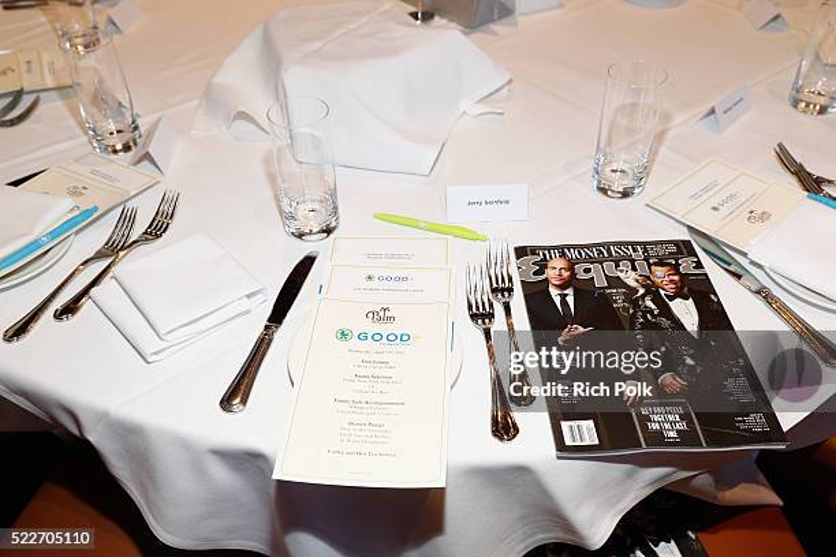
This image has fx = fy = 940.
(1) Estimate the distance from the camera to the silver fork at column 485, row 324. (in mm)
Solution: ~951 mm
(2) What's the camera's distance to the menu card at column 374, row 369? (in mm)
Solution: ~886 mm
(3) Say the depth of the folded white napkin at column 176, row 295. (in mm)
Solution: ~956 mm
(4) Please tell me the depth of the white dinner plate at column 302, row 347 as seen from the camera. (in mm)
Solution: ~909 mm
